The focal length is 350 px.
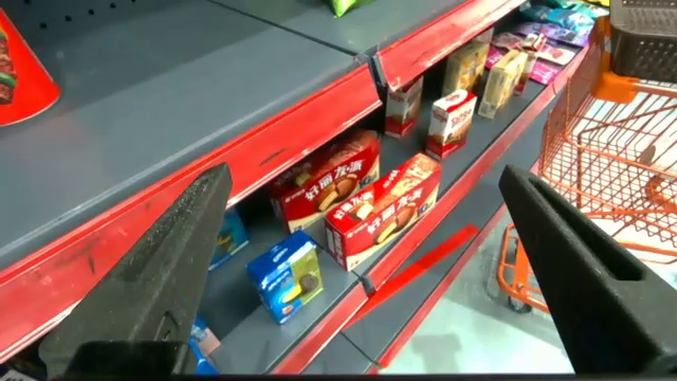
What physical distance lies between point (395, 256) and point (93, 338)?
0.630 m

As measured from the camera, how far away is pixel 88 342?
0.065m

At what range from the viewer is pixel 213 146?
9.60 inches

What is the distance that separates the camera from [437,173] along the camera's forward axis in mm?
647

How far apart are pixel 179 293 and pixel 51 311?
16.8cm

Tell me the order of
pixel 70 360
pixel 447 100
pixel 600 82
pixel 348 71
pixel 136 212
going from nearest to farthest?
pixel 70 360 → pixel 136 212 → pixel 348 71 → pixel 600 82 → pixel 447 100

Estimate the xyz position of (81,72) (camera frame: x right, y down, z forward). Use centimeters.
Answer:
(-22.8, -11.3, 31.9)

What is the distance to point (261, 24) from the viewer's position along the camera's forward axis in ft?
1.227

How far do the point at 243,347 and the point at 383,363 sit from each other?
0.499m

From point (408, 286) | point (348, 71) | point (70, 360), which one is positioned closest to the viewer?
point (70, 360)

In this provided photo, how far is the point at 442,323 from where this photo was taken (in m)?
1.050

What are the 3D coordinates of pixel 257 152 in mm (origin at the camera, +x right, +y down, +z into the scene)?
(-57, -33, 261)

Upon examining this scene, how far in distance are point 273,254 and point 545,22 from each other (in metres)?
1.278

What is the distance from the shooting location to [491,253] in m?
1.204

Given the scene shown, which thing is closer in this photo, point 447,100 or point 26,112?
point 26,112

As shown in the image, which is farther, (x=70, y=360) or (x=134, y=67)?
(x=134, y=67)

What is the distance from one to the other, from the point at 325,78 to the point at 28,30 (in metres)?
0.312

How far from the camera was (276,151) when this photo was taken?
270 millimetres

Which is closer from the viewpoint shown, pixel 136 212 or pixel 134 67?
pixel 136 212

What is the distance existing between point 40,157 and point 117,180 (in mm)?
72

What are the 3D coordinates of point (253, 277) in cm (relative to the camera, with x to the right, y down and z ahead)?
(-11.3, 11.3, 49.3)

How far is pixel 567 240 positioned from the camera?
0.296 ft

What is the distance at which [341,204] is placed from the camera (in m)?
0.593
